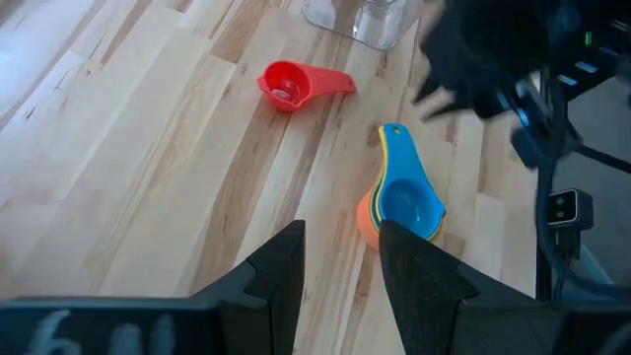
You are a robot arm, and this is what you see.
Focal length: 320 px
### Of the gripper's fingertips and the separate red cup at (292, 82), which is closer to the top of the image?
The separate red cup at (292, 82).

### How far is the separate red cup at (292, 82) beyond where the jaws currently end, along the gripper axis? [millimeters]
326 millimeters.

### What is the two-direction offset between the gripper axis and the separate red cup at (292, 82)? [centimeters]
4.3 centimeters left, 3.4 centimeters up.

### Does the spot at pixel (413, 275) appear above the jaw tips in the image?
No.

